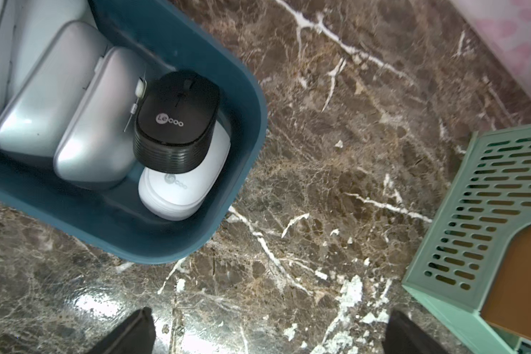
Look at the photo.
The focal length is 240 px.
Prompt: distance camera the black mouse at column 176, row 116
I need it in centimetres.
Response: The camera is 19.4 cm from the black mouse at column 176, row 116.

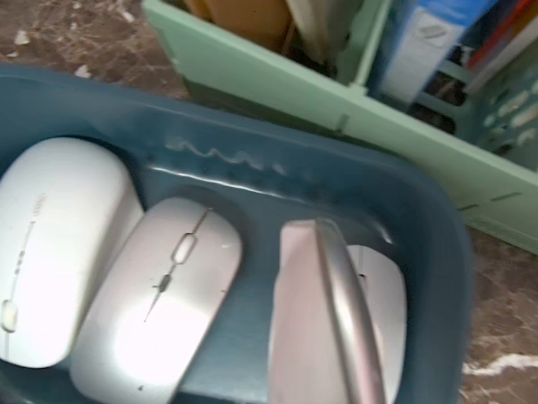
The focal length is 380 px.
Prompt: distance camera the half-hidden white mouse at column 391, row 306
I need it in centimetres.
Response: The camera is 20.2 cm from the half-hidden white mouse at column 391, row 306.

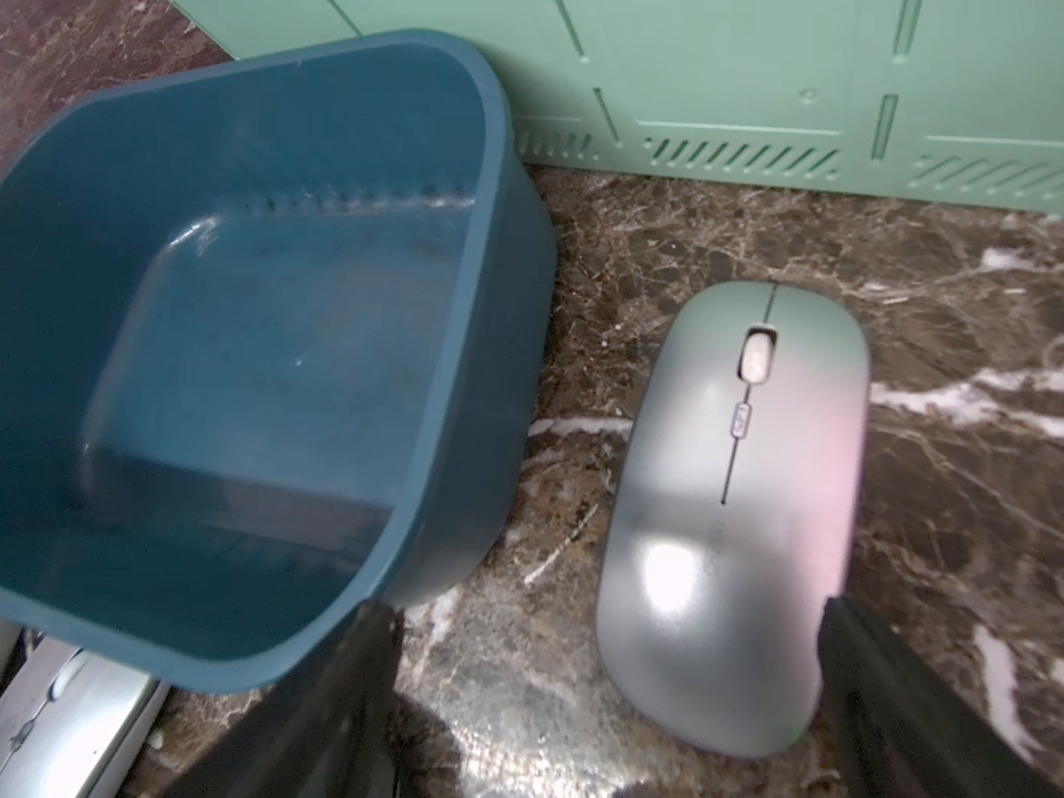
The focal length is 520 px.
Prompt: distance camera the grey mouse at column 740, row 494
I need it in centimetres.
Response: The camera is 12.6 cm from the grey mouse at column 740, row 494.

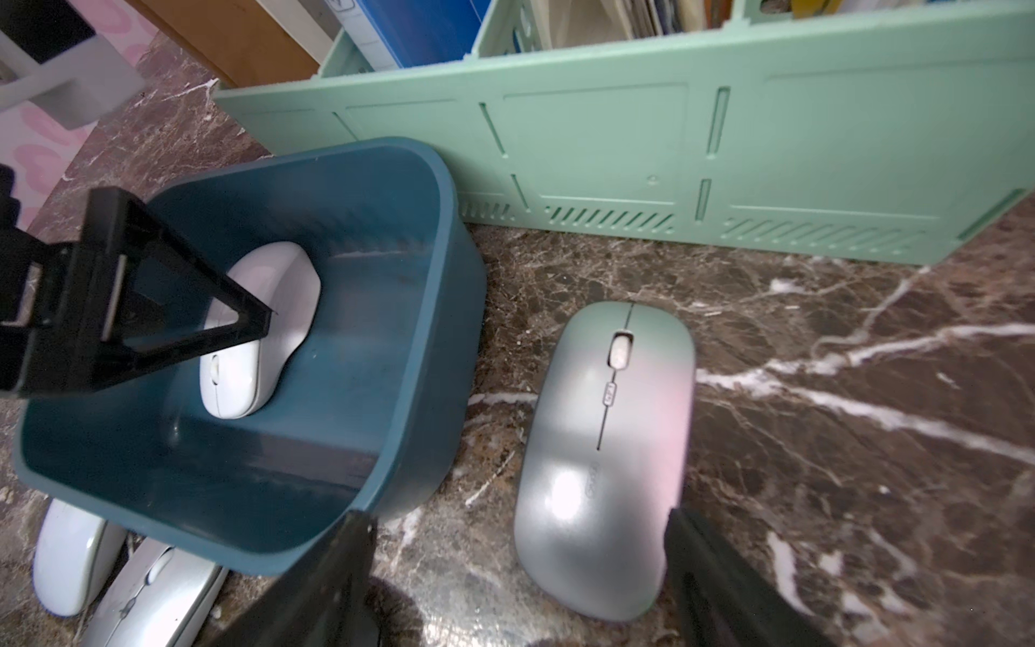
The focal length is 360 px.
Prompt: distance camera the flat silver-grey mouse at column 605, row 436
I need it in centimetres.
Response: The camera is 13.2 cm from the flat silver-grey mouse at column 605, row 436.

